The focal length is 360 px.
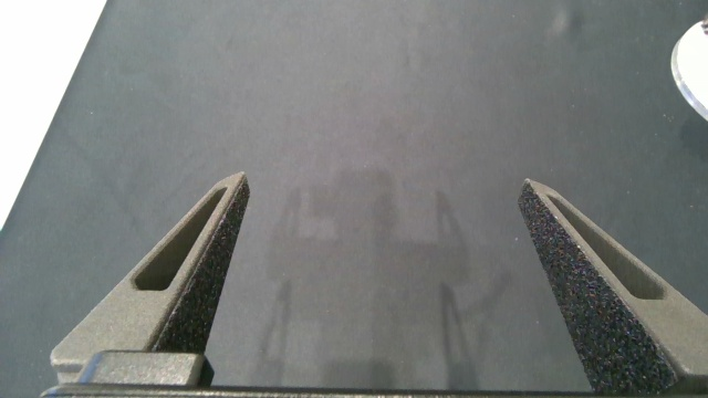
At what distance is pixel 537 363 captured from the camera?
0.707ft

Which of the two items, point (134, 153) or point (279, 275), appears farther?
point (134, 153)

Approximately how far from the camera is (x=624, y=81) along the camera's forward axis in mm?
297

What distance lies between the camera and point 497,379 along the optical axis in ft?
0.70

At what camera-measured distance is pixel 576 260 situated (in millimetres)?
92

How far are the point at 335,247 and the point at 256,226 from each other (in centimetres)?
5.8

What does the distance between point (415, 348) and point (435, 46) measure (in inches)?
9.64

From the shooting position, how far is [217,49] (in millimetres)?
313

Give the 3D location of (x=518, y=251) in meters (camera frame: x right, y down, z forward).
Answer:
(0.111, 0.036, 0.242)

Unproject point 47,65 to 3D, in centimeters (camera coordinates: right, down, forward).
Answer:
(-26.5, -11.5, 30.7)

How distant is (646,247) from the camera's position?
0.797 ft

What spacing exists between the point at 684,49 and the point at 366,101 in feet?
0.90

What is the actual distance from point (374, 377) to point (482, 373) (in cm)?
6.5

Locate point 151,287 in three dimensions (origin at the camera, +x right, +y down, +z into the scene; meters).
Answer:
(-0.046, 0.020, 0.081)

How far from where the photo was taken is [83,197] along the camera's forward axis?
0.26 metres

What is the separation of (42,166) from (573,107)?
41.5 centimetres

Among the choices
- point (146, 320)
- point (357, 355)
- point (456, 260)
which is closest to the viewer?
point (146, 320)

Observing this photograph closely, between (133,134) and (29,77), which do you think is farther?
(29,77)

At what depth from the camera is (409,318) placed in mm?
226

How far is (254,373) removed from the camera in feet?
0.70

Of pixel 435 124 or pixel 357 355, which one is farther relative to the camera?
pixel 435 124

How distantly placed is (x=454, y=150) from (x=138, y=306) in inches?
9.46

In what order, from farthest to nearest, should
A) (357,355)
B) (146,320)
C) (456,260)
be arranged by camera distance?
1. (456,260)
2. (357,355)
3. (146,320)
